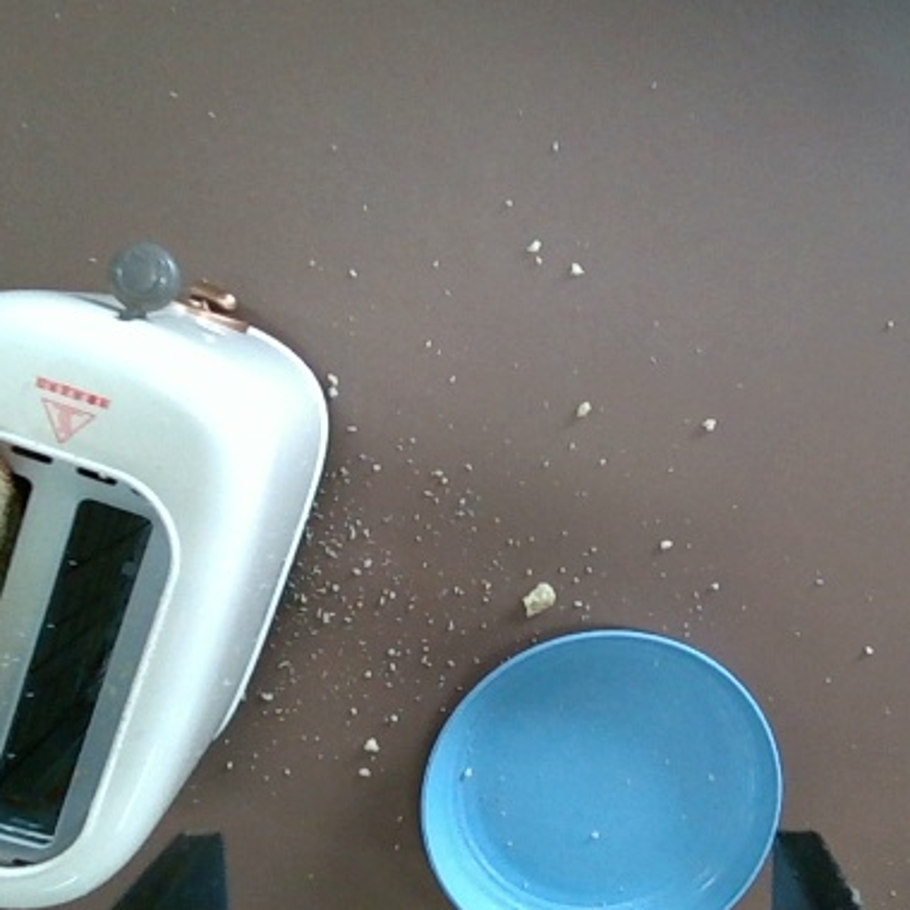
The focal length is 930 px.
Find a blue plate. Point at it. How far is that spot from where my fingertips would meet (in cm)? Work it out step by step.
Where the fingertips would meet: pixel (504, 852), depth ≈ 16.4 cm
Blue plate: pixel (604, 779), depth ≈ 51.9 cm
Forward = object depth - fingertip depth = 51.9 - 16.4 = 35.5 cm
Right of the fingertips ≈ 3.4 cm
Down from the fingertips ≈ 9.3 cm
Distance = sqrt(forward^2 + right^2 + down^2) = sqrt(35.5^2 + 3.4^2 + 9.3^2) = 36.9 cm
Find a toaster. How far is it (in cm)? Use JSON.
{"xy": [161, 432], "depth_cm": 30.9}
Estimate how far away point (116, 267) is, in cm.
31.7
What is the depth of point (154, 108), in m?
0.439
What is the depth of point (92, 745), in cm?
32.8
